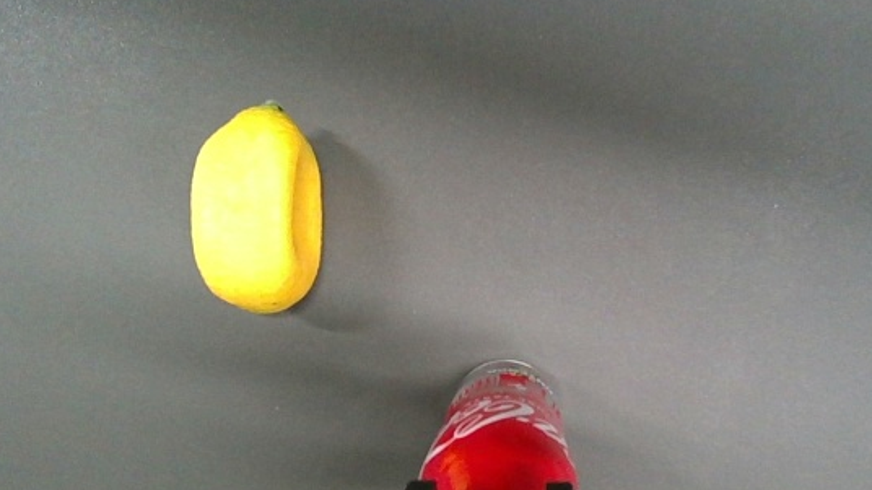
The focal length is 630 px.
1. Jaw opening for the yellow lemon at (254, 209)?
Side to side, the width of the yellow lemon at (254, 209) is about 5.3 centimetres.
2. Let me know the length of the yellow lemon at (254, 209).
The longest visible dimension of the yellow lemon at (254, 209) is 8.4 centimetres.
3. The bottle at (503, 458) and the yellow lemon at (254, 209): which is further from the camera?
Of the bottle at (503, 458) and the yellow lemon at (254, 209), the one sitting further away is the yellow lemon.
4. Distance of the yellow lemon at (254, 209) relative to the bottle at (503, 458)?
The segment joining the bottle at (503, 458) and the yellow lemon at (254, 209) has a length of 14.3 centimetres.
